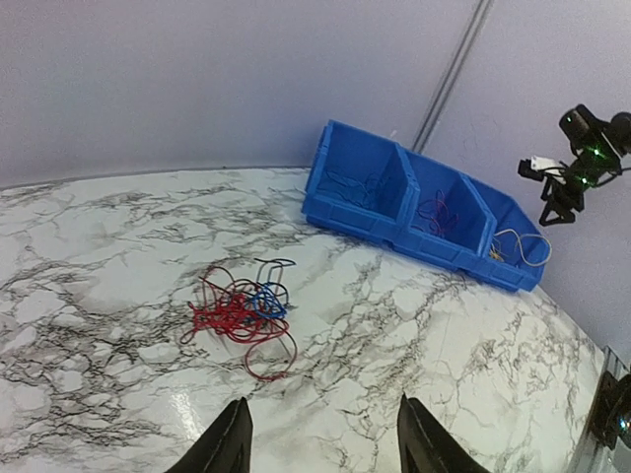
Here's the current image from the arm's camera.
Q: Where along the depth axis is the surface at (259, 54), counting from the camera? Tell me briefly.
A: Somewhere near 49.6 cm.
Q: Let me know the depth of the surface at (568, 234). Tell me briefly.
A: Estimated at 61.1 cm.
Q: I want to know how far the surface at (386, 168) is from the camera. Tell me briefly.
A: Approximately 65.1 cm.
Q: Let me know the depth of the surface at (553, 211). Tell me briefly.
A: Depth: 53.6 cm.
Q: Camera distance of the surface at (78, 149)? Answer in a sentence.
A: The camera is 41.5 cm from the surface at (78, 149).
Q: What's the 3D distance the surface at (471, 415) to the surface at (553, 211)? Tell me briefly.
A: ~43.4 cm
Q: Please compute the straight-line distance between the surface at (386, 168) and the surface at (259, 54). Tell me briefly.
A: Around 32.8 cm.
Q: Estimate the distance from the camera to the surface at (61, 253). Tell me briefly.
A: Roughly 31.1 cm.
